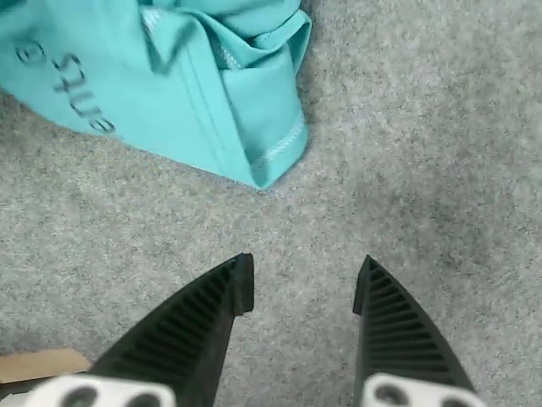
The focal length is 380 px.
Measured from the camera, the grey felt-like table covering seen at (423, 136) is 24.0 centimeters away.
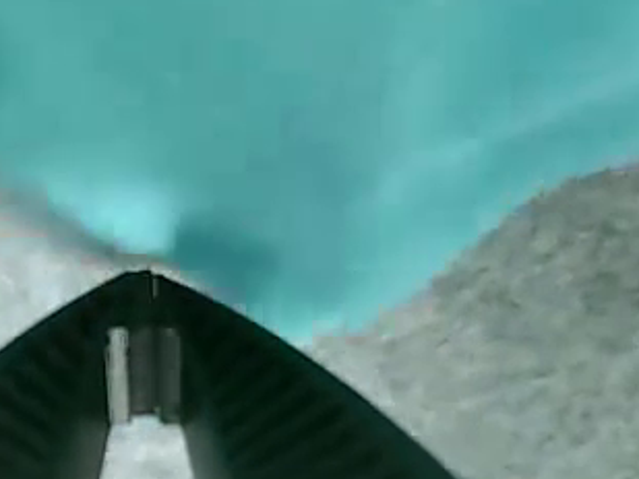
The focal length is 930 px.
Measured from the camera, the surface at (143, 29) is 10.4 centimeters away.
